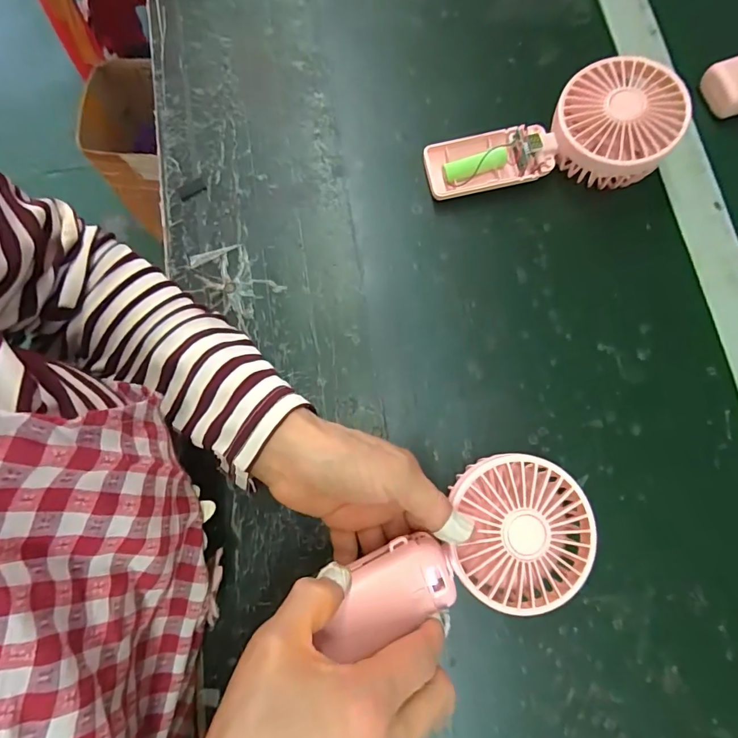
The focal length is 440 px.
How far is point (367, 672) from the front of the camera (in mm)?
186

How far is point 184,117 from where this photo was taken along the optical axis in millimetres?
364

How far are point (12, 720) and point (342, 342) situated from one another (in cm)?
24.4

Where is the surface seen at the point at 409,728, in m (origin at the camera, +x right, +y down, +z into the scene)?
(0.017, 0.152, 0.185)

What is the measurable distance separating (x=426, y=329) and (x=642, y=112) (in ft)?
0.712

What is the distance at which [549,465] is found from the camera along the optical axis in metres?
0.263

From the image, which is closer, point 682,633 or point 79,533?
point 79,533

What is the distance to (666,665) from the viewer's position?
0.911 ft

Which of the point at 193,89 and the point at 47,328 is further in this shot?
the point at 193,89

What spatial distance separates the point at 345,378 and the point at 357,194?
0.494 feet

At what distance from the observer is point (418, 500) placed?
0.230m

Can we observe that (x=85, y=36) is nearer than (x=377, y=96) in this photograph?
No

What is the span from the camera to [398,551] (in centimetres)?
24.8

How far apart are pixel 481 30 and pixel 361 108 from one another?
0.433ft

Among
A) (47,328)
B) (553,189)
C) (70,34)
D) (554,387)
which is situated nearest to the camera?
(47,328)

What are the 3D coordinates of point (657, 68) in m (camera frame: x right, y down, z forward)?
(0.207, -0.215, 0.313)

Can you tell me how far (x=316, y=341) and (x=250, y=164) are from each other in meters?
0.161

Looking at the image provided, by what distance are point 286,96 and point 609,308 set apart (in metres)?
0.312

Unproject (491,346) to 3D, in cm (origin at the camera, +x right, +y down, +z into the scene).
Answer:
(9.0, -1.6, 32.1)

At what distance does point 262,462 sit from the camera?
0.784 feet

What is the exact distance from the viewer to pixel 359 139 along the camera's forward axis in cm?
35.7

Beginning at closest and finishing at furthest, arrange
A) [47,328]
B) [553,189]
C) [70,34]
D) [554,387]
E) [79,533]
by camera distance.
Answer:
1. [79,533]
2. [47,328]
3. [554,387]
4. [553,189]
5. [70,34]

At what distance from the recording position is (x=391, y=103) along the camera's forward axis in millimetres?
361
